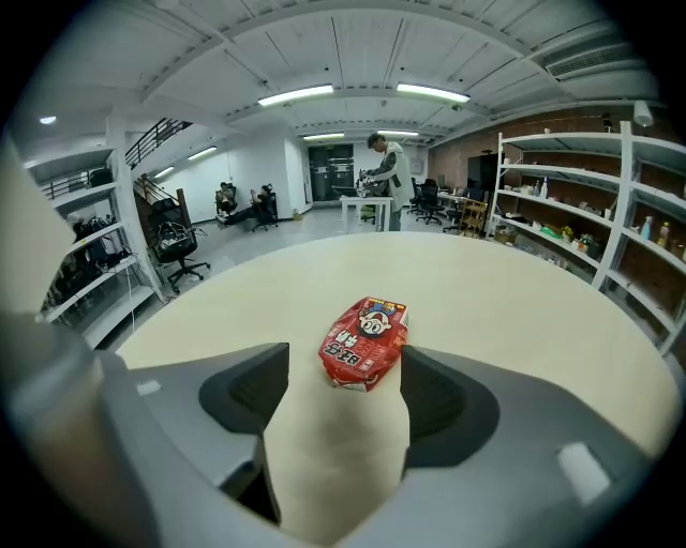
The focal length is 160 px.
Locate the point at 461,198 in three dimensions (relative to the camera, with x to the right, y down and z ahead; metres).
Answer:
(2.699, -1.576, 3.080)

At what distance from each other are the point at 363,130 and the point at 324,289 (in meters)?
5.996

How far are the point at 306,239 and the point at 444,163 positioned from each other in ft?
17.074

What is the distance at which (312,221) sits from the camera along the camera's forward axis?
4.435m

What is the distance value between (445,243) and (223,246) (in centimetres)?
376.3

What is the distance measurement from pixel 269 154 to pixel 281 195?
1229mm

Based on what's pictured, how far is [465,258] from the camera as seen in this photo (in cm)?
30.7

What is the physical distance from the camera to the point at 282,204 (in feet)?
14.722

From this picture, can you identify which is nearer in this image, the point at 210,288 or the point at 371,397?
the point at 371,397

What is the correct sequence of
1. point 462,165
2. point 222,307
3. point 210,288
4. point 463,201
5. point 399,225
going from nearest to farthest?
1. point 222,307
2. point 210,288
3. point 399,225
4. point 463,201
5. point 462,165

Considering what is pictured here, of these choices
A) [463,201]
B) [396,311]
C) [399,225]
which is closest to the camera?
[396,311]

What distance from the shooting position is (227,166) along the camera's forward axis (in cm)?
381.1

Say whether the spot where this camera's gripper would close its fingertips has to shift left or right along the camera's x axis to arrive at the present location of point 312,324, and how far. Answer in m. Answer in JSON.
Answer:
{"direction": "left", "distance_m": 0.029}

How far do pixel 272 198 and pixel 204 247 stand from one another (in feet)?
7.504

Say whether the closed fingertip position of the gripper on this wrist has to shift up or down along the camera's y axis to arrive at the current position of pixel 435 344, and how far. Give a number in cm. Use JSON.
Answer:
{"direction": "down", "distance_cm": 2.6}

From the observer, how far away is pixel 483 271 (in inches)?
10.08

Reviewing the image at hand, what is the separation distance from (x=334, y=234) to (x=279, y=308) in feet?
9.785

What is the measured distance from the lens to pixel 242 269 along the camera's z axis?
31.3 centimetres

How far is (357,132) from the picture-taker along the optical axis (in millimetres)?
4452

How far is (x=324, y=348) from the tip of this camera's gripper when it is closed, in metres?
0.033

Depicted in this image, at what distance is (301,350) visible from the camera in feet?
0.493

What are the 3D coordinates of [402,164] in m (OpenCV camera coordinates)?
(0.661, -1.159, 1.589)

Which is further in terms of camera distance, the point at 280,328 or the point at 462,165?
the point at 462,165

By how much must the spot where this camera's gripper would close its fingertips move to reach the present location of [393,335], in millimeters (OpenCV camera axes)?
(52, 9, 30)

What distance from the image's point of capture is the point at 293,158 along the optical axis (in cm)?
433.4

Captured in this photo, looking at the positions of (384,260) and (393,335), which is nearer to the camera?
(393,335)

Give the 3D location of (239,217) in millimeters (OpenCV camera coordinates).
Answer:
(-2521, -1199, 3457)
